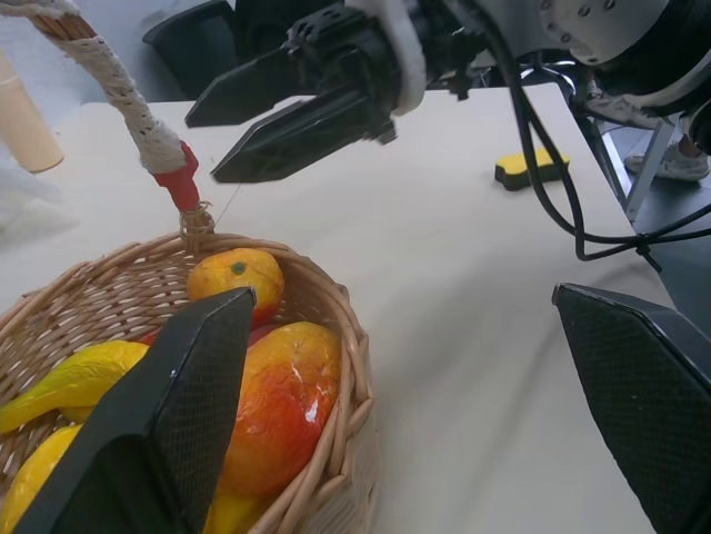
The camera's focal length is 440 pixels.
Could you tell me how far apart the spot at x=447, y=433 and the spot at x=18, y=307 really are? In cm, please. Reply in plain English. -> Straight line: 25.5 centimetres.
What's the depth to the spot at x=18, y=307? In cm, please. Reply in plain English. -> About 23.9 centimetres from the camera.
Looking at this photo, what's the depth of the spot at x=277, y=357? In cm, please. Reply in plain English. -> Depth: 19.2 centimetres.
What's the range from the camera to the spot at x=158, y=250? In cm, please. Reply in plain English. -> Maybe 27.0 centimetres.
